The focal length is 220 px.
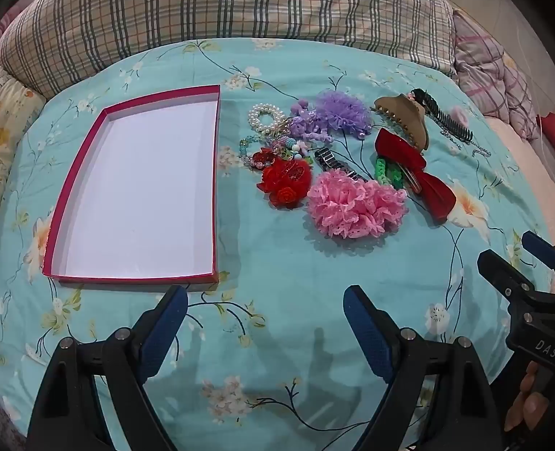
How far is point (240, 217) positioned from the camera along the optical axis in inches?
8.73

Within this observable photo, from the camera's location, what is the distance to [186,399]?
0.420 feet

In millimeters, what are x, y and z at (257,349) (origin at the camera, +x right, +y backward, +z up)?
(-14, -156, -97)

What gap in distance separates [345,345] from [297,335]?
4.1cm

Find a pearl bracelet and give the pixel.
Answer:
[267,116]

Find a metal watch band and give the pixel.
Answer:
(330, 162)

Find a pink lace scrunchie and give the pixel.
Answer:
[355, 209]

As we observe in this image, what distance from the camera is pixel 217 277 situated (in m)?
0.181

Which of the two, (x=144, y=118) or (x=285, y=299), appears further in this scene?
(x=144, y=118)

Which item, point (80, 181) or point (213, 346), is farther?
point (80, 181)

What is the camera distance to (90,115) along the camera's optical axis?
0.269m

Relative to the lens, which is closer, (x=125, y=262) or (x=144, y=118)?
(x=125, y=262)

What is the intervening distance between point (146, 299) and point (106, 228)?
0.105 metres

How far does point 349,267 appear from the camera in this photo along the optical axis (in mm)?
188

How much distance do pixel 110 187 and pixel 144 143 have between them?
79mm

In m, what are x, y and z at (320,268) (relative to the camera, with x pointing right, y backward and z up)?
(0.038, -0.191, -0.038)

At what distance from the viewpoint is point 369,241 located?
196mm

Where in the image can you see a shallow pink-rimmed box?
(105, 115)

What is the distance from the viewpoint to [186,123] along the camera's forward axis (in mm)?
277

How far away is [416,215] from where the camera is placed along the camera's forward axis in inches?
8.35

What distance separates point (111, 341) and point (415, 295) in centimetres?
21.3
